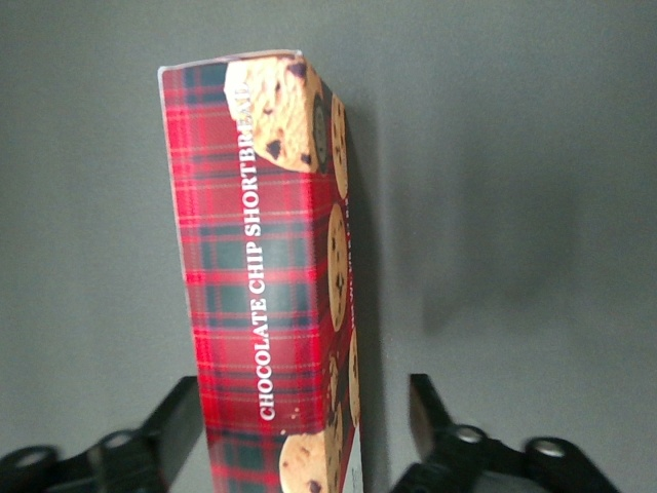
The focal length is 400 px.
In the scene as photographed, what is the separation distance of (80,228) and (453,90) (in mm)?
199

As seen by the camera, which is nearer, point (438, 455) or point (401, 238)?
point (438, 455)

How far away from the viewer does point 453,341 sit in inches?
7.56

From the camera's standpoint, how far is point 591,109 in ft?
0.542

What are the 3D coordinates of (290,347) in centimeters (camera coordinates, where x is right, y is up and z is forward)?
(-1.2, -2.7, 11.3)

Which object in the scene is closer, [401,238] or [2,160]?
[401,238]

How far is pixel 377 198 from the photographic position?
0.607ft

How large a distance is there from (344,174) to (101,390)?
0.617 feet

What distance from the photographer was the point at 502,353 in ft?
0.622

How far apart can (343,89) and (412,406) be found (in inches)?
5.32

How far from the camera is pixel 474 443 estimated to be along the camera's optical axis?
10.2 centimetres

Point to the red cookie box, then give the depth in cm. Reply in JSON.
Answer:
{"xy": [270, 277], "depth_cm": 11.0}

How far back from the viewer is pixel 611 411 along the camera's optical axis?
187mm

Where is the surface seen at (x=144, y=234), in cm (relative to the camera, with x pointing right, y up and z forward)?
(-9.8, 0.9, 20.7)

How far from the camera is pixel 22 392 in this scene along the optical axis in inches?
9.34

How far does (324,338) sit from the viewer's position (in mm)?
121

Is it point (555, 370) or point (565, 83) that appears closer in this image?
point (565, 83)

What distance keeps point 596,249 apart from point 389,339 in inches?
4.00
